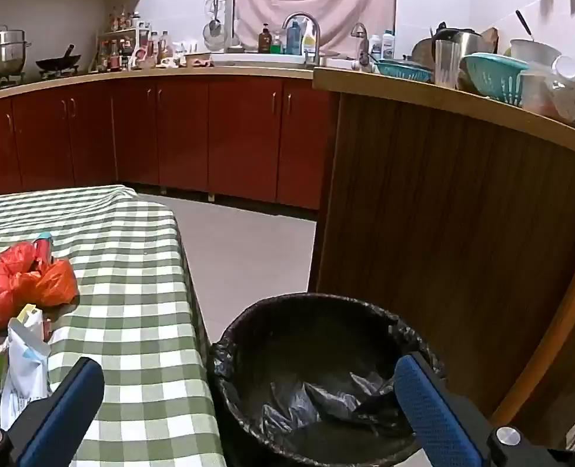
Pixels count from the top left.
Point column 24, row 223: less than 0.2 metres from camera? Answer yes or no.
No

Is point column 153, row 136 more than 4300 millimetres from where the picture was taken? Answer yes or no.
No

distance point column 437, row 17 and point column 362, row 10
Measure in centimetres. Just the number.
46.3

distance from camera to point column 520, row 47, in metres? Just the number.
0.616

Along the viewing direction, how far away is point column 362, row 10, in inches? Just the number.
75.0

